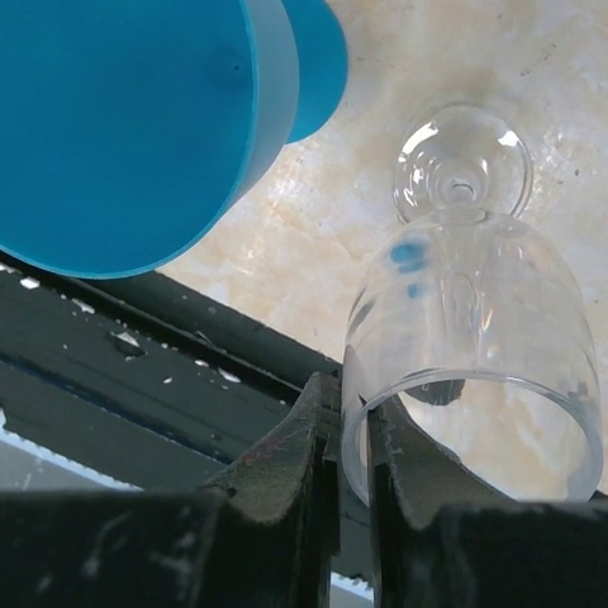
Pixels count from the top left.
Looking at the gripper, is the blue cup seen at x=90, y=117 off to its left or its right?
Left, that's it.
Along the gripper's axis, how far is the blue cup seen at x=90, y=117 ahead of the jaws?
About 5 centimetres, forward only.
